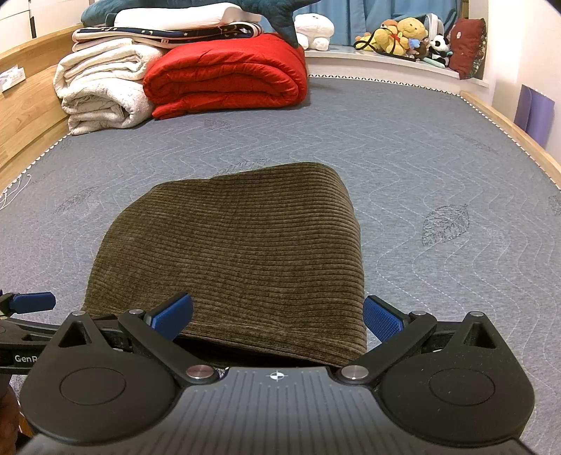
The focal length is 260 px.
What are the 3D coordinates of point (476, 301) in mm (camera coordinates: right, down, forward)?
(261, 90, 260)

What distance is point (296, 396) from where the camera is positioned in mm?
50

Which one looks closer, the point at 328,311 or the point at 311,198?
the point at 328,311

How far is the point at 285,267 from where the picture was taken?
0.253 meters

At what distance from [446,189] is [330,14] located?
1.764 m

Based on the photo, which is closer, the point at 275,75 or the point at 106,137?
the point at 275,75

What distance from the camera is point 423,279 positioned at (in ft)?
0.975

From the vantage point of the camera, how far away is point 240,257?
0.870 feet

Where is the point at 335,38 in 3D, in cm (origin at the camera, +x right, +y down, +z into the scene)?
(41.8, -142.3, 148.1)

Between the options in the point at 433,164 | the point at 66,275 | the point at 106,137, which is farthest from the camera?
the point at 106,137

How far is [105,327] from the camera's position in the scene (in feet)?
0.240

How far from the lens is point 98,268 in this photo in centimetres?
24.4

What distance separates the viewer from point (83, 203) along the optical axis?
50.0cm

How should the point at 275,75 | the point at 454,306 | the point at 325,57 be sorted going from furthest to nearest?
the point at 325,57 > the point at 275,75 > the point at 454,306

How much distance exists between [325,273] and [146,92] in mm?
961

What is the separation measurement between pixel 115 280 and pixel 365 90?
3.794 ft

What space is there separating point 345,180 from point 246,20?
0.831m

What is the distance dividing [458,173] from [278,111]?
57.6cm

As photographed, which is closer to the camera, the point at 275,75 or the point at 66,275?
the point at 66,275

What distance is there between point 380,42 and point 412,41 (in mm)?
188

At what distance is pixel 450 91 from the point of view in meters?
1.030

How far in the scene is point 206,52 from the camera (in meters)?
0.669

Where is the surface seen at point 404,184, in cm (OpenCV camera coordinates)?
(24.0, -9.1, 44.9)
